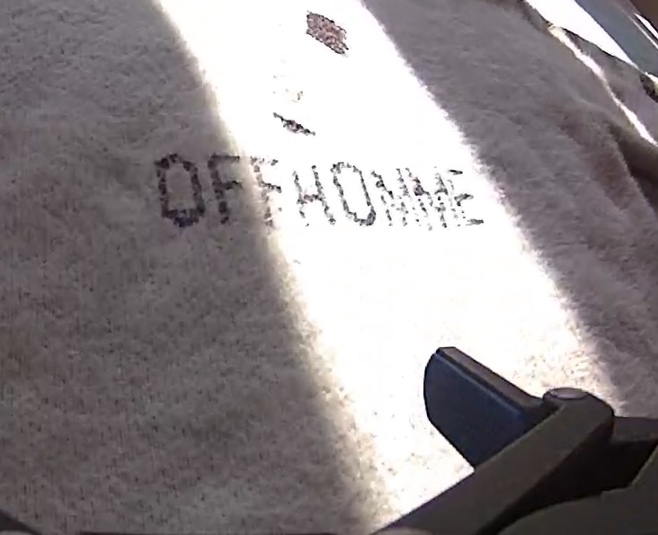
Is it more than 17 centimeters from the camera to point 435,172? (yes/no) yes
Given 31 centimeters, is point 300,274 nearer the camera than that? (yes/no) yes
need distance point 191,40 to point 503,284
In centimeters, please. 18.1
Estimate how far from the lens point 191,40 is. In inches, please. 11.6
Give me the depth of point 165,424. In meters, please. 0.188
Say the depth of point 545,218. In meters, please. 0.329
